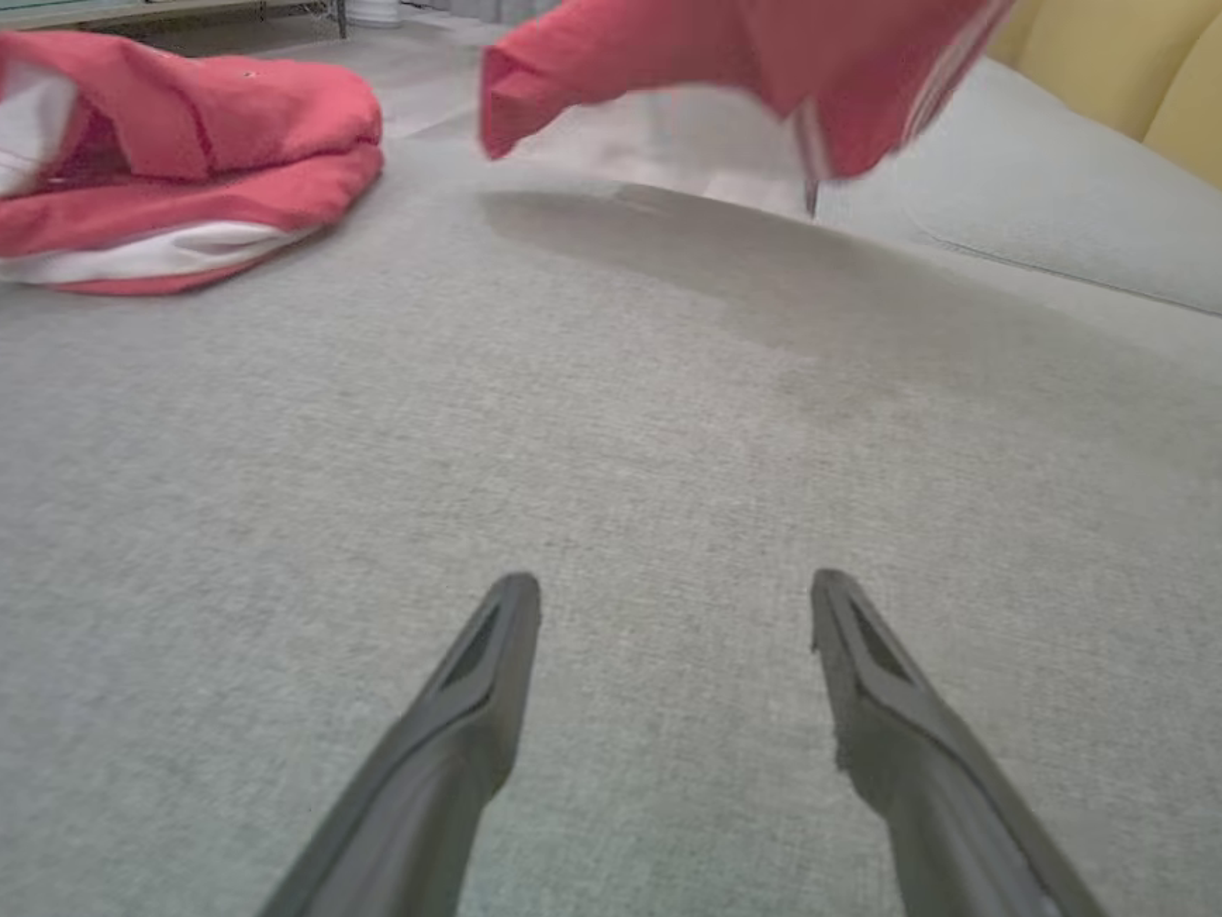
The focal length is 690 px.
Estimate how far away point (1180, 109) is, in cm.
124.7
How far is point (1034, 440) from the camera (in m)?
0.238
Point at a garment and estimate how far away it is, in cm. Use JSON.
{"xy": [155, 164], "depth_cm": 23.7}
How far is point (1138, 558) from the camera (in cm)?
20.3
